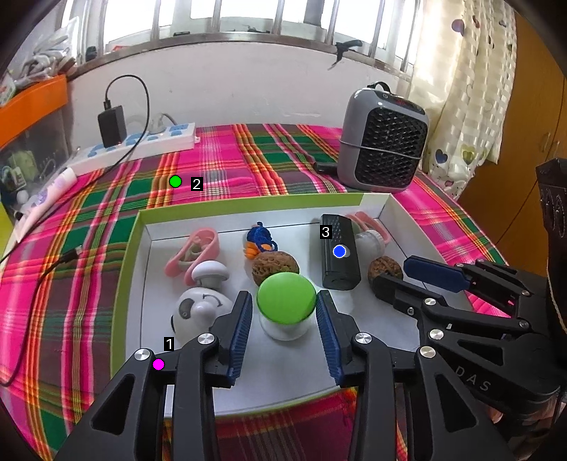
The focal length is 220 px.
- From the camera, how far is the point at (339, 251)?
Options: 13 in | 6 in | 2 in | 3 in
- 6 in
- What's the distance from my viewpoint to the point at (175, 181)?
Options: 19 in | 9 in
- 9 in
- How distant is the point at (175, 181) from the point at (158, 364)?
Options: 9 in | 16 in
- 9 in
